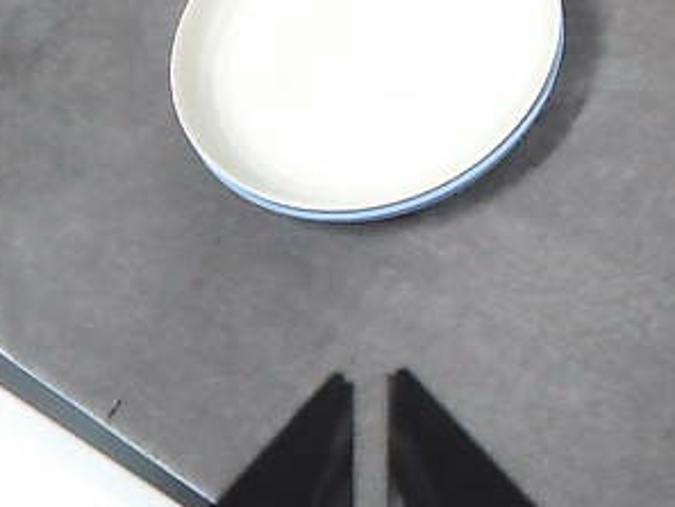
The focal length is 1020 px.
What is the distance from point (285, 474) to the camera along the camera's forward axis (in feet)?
0.319

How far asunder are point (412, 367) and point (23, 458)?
18.3 centimetres

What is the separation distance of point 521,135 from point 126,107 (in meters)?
0.230

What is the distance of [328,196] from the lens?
48.6 cm

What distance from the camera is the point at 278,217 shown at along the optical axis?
20.04 inches

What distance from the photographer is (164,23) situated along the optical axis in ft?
1.947

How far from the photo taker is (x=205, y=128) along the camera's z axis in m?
0.519

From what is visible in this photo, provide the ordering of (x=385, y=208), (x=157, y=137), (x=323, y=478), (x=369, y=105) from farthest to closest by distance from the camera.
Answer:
1. (x=157, y=137)
2. (x=369, y=105)
3. (x=385, y=208)
4. (x=323, y=478)

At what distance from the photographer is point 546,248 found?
1.503ft

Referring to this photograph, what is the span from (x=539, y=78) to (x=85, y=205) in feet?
0.807

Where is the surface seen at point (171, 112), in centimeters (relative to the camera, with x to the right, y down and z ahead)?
(-9.1, -7.8, 56.1)

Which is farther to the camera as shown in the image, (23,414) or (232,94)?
(232,94)

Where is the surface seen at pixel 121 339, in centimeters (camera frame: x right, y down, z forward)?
(-10.3, 4.1, 50.1)

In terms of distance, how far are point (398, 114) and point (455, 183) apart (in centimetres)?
6.0

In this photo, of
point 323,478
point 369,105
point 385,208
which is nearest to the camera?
point 323,478

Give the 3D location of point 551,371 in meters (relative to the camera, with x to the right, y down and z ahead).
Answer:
(0.089, 0.049, 0.433)

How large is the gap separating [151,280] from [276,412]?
0.100m

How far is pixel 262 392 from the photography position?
467mm

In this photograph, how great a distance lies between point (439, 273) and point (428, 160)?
55mm

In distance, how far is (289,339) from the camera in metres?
0.475

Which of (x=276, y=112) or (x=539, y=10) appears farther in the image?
(x=276, y=112)

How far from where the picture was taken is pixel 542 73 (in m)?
0.473

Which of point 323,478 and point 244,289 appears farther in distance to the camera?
point 244,289
